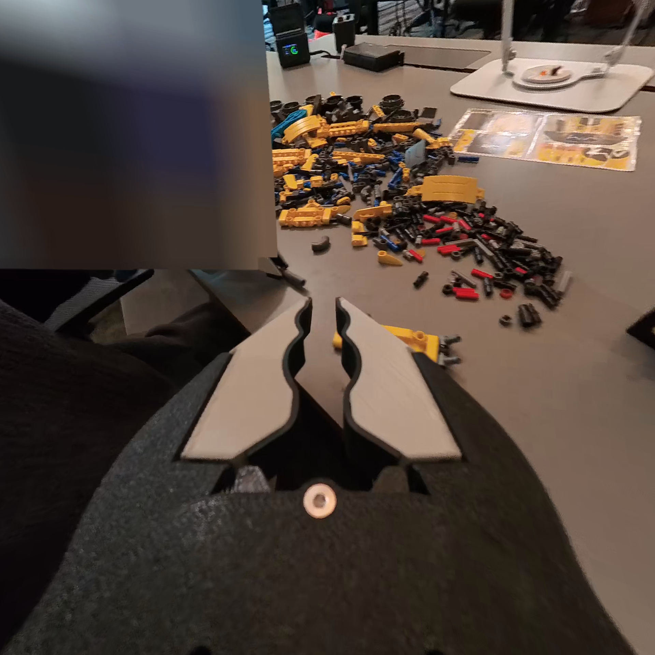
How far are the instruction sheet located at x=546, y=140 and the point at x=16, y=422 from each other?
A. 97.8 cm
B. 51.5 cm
B

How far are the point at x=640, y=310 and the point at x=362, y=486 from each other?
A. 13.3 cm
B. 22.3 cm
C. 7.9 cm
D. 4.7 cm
B

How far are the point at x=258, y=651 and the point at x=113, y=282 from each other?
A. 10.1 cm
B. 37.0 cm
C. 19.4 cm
B

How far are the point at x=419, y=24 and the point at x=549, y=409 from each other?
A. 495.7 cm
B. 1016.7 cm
A

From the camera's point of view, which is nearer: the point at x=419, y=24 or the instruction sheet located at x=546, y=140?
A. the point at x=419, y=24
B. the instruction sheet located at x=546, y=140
B

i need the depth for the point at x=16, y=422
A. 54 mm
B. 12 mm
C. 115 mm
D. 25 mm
C

